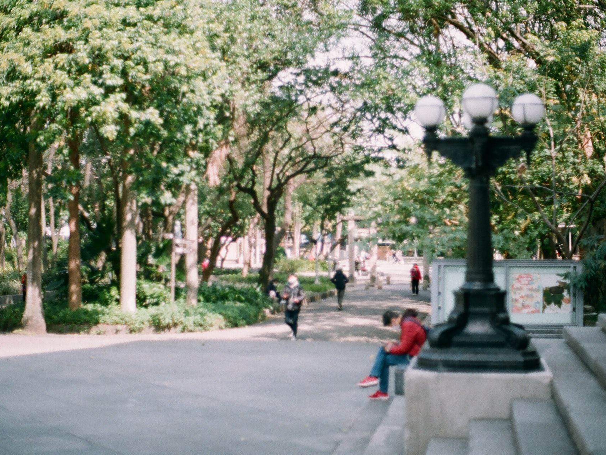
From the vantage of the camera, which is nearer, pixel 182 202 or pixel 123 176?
pixel 123 176

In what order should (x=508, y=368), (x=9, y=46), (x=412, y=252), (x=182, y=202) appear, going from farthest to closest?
(x=182, y=202)
(x=412, y=252)
(x=9, y=46)
(x=508, y=368)

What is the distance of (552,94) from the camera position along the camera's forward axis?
670 inches

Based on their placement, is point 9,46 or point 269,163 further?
point 269,163

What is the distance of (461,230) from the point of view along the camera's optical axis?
761 inches

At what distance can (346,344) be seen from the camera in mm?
18609

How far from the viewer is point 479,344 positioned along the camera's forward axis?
6.89 meters

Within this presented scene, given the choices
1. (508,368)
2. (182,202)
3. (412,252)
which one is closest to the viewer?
(508,368)

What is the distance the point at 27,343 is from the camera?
59.4ft

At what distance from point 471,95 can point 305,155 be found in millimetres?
23952

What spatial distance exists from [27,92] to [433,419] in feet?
45.4

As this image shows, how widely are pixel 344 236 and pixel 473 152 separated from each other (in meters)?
42.1

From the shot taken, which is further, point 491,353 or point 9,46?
point 9,46

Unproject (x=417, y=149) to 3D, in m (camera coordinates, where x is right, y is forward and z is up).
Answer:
(3.35, 22.04, 2.28)

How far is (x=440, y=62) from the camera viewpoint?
18.6 metres

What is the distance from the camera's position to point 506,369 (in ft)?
22.0

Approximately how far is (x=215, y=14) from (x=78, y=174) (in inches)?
219

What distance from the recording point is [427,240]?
19.7 m

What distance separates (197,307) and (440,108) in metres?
15.8

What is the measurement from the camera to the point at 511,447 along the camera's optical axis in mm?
5770

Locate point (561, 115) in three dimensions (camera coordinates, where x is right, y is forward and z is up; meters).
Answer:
(5.61, 16.39, 2.43)

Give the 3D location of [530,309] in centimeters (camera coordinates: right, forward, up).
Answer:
(481, 1593, -173)

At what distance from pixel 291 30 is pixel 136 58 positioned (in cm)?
664
